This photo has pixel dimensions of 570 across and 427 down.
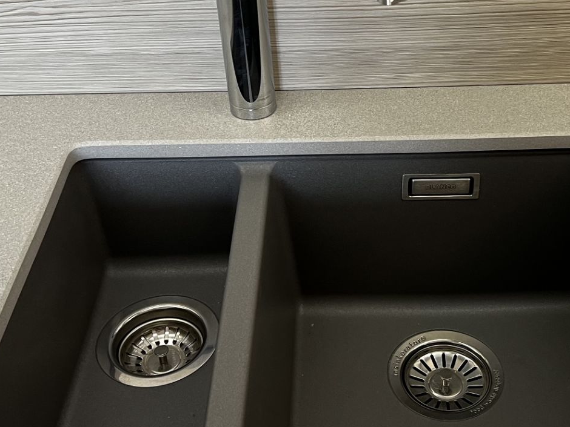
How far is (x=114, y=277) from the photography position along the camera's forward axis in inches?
39.8

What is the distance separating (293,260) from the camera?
0.97 meters

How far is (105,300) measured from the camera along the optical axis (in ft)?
3.25

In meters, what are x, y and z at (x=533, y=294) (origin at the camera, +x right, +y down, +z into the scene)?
(0.31, 0.10, 0.98)

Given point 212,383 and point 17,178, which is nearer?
point 212,383

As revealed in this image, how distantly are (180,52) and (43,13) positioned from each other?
15cm

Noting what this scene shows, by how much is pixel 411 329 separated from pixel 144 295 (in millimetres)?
321

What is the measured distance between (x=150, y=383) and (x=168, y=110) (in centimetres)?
31

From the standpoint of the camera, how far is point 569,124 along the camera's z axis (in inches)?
34.3

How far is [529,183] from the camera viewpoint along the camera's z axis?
2.95 ft

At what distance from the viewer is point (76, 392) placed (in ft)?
2.94

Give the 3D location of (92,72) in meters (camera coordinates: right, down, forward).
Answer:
(-0.22, -0.17, 0.97)

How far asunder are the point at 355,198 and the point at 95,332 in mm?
330

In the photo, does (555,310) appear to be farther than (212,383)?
Yes

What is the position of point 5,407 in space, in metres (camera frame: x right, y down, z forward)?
(-0.24, 0.17, 0.74)

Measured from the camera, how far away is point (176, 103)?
96cm

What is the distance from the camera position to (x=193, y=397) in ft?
2.86

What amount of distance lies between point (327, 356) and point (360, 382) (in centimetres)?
5

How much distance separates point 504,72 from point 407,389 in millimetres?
385

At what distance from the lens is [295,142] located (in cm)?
89
